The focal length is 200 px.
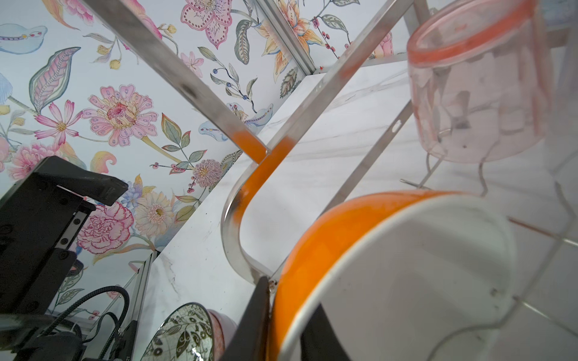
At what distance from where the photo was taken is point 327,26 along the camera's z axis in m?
0.487

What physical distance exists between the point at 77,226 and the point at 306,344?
10.93 inches

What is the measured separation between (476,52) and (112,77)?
0.657 m

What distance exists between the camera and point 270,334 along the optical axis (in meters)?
0.067

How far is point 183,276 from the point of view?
42.7cm

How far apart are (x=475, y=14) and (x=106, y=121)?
0.678m

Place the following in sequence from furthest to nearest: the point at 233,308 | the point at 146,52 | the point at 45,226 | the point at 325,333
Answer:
the point at 233,308 → the point at 45,226 → the point at 146,52 → the point at 325,333

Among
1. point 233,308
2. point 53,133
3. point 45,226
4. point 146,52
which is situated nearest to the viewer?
point 146,52

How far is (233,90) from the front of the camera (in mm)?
608

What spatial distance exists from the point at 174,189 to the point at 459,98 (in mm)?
672

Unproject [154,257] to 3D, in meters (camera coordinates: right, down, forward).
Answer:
(-0.390, 0.251, 0.625)

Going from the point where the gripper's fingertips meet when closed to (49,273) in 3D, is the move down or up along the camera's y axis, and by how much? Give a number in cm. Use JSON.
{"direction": "down", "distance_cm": 3.8}

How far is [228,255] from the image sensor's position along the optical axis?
5.64 inches

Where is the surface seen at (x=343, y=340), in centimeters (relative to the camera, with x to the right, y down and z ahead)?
(3.3, 8.4, 10.6)

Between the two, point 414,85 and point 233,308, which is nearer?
point 414,85

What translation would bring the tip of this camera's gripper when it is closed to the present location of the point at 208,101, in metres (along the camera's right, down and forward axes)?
(-0.039, -0.086, 0.016)

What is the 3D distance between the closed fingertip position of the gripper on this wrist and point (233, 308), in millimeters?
241

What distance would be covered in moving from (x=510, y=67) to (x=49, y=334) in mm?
637

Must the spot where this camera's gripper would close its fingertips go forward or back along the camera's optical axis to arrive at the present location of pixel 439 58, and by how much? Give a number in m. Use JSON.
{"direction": "forward", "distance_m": 0.021}

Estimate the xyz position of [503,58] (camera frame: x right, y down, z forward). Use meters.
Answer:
(0.113, -0.054, 0.103)

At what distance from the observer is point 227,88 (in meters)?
0.600

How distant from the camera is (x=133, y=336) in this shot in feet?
1.360

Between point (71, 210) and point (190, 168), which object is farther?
point (190, 168)

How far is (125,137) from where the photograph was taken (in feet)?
1.757

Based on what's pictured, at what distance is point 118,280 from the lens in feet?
2.078

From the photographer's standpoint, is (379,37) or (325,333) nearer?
(325,333)

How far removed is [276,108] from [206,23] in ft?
0.936
